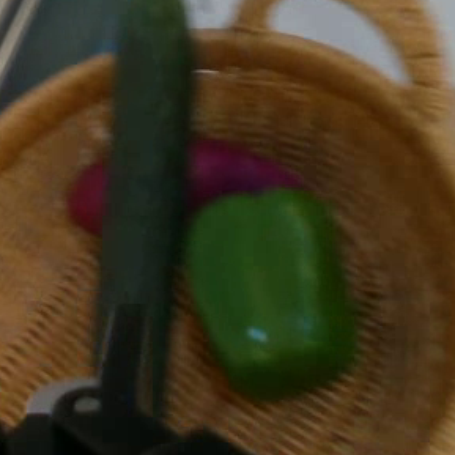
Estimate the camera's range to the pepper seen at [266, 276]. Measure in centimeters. 40
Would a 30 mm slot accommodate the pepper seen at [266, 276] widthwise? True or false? False.
